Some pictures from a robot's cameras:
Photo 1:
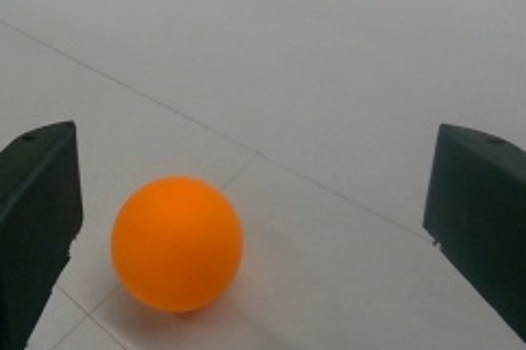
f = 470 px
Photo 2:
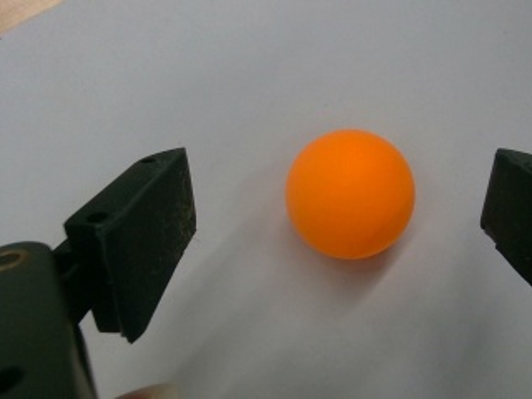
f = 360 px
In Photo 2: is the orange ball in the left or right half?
right
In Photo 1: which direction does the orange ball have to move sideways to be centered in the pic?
right
